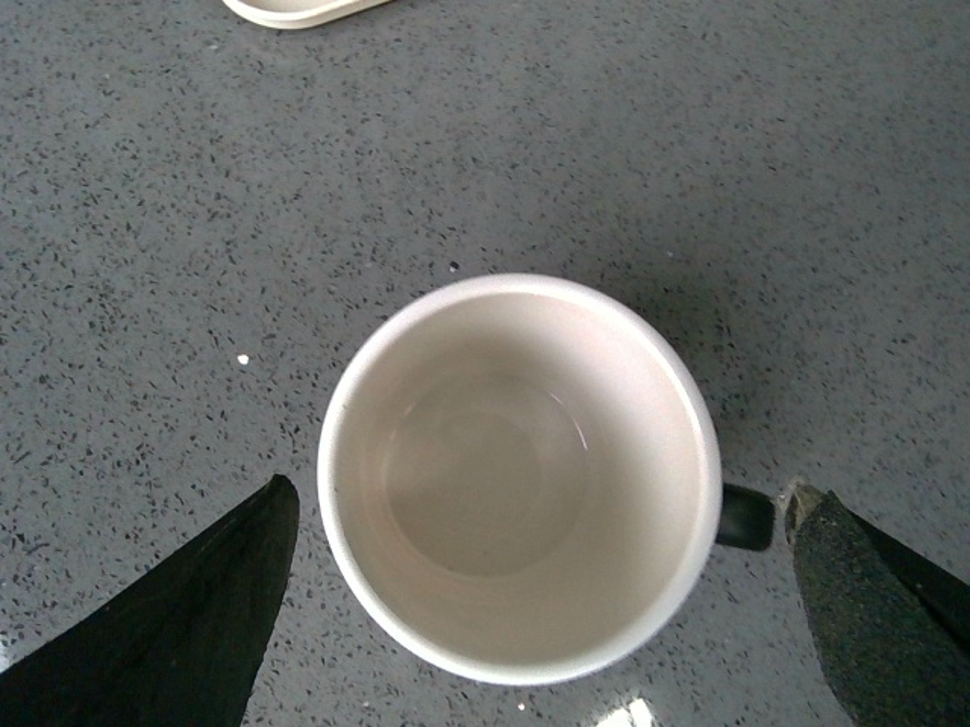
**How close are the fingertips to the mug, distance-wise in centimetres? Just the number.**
12.0

